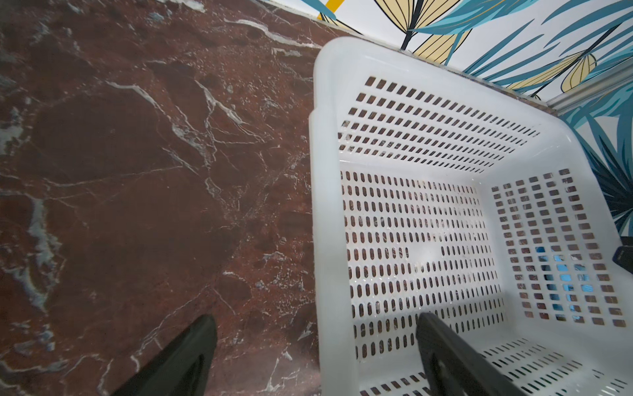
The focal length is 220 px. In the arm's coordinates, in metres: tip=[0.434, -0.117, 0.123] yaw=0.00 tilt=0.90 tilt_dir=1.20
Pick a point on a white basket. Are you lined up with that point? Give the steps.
White basket: at (462, 175)
Where the gripper would land, going straight down: (316, 322)
Error right in the image ≈ 0.265 m
Error up in the image ≈ 0.150 m
Image right, in the arm's axes = (cos(yaw), sin(yaw)) = (cos(0.00), sin(0.00)) = (1.000, 0.000)
Image up, in the arm's axes = (-sin(yaw), cos(yaw)) = (0.000, 1.000)
Move = error right × image right + error up × image up = 0.265 × (1.000, 0.000) + 0.150 × (0.000, 1.000) = (0.265, 0.150) m
New position = tip + move = (0.434, -0.117) + (0.265, 0.150) = (0.699, 0.033) m
Distance to move = √(0.265² + 0.150²) = 0.305 m
Lined up (within 0.02 m)? 0.305 ≥ 0.02, so no
